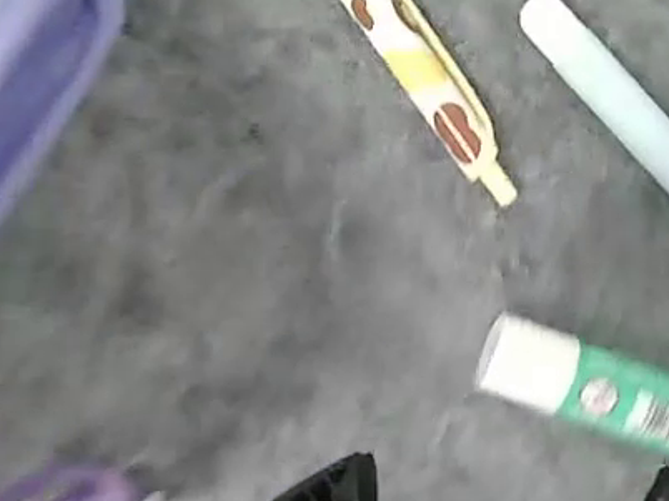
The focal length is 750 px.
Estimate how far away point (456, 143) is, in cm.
20.1
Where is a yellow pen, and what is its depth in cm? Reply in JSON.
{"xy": [418, 77], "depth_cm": 20.0}
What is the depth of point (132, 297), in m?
0.209
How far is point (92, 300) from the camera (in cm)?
20.8
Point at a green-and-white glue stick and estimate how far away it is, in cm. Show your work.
Position in the image: (634, 401)
Opposite edges: (620, 440), (647, 364)
Apparent size = √((647 - 620)² + (440 - 364)²) = 81 px
Actual size ≈ 2.2 cm
Depth = focal length × actual size / apparent size = 750 × 2.2 / 81 = 20.4 cm
